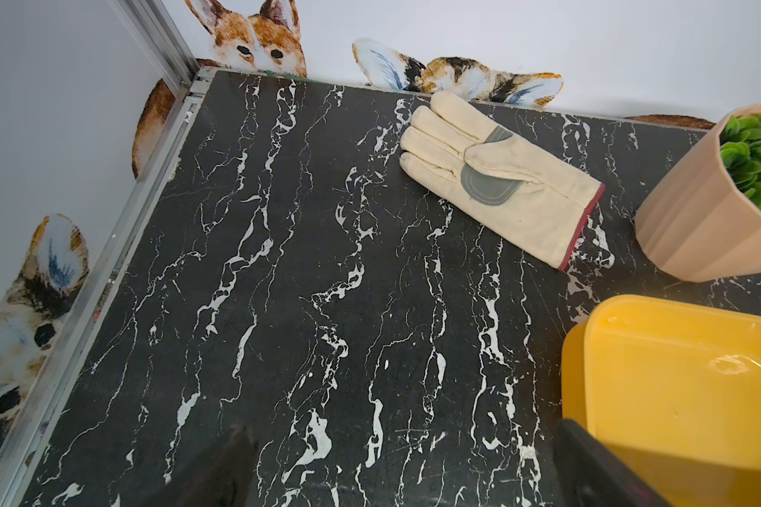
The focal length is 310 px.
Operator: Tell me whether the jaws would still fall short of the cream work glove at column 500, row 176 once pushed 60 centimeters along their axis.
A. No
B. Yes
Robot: A
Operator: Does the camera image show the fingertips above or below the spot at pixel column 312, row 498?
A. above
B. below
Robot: A
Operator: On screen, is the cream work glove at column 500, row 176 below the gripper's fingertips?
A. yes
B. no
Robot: B
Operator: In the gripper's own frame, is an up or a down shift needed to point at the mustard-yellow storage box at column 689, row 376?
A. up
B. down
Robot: B
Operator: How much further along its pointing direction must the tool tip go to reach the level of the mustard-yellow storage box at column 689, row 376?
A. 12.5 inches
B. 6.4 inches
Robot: B
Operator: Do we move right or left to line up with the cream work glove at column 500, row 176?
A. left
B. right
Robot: B
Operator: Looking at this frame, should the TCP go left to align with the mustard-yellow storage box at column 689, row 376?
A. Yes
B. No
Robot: B
